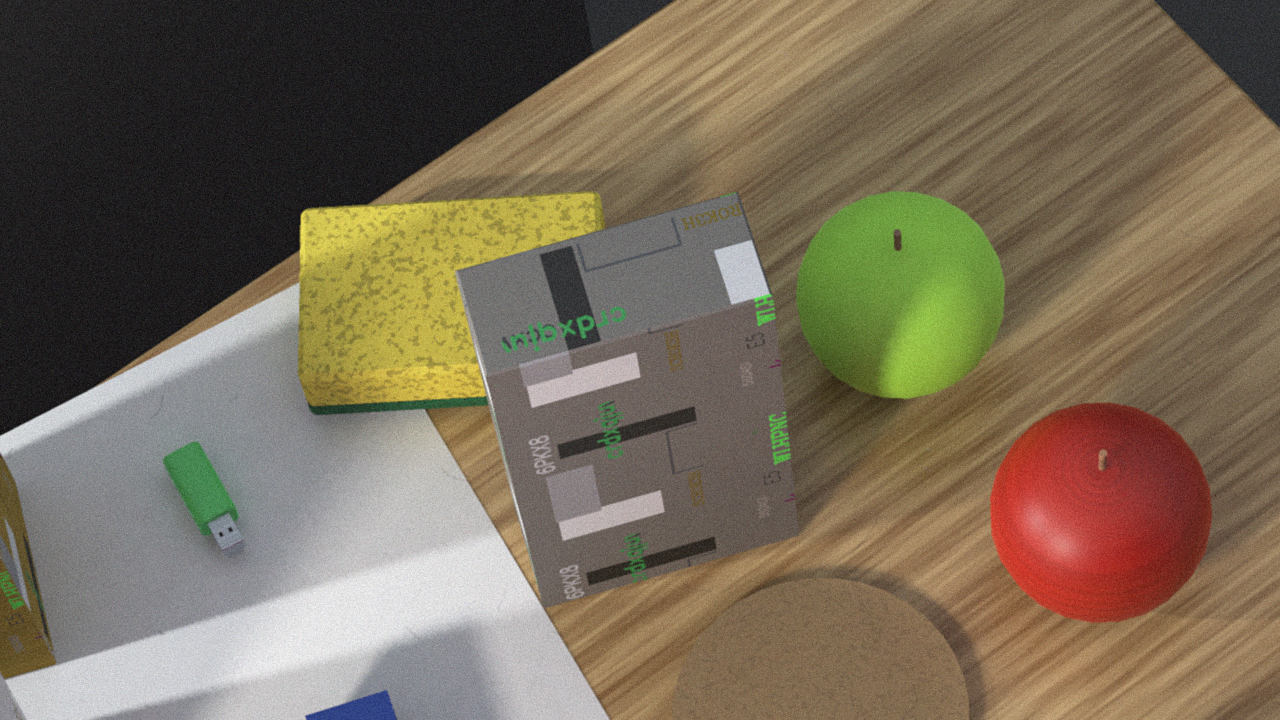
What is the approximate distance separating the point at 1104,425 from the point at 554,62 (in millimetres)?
890

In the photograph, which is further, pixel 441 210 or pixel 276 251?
pixel 276 251

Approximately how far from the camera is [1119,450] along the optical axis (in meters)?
1.256

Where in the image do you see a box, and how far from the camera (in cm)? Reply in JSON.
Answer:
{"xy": [636, 397], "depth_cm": 120.7}

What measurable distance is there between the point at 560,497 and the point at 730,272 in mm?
112

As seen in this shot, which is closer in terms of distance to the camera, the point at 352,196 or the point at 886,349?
the point at 886,349

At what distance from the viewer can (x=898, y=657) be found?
4.251ft

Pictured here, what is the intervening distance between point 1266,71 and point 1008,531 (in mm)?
949

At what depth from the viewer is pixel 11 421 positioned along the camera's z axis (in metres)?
2.035

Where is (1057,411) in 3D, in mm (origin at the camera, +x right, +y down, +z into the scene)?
(135, 17, 1282)

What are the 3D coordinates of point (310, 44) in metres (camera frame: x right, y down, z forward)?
(-0.162, -0.155, 1.953)

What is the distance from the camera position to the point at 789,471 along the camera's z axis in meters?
1.279

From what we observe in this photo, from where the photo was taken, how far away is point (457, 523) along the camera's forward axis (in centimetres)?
133.6

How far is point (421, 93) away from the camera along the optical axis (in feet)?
6.731

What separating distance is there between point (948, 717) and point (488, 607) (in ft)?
0.519

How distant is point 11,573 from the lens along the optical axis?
4.156ft

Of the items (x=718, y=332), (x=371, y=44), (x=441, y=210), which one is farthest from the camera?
(x=371, y=44)

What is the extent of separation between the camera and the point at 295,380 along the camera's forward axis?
1.366 meters
